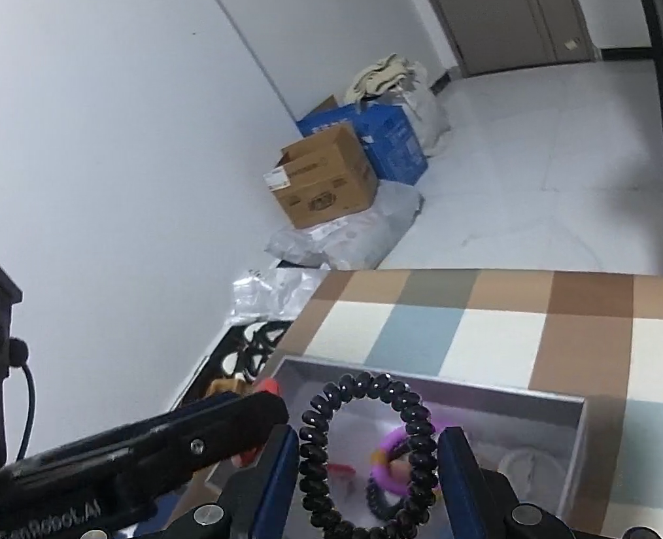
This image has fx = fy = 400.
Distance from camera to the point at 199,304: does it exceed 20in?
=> Yes
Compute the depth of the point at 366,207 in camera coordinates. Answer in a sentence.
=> The range from the camera to the point at 366,207 is 45.3in.
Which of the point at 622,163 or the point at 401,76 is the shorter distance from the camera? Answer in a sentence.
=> Out of the point at 622,163 and the point at 401,76, closest to the camera is the point at 622,163.
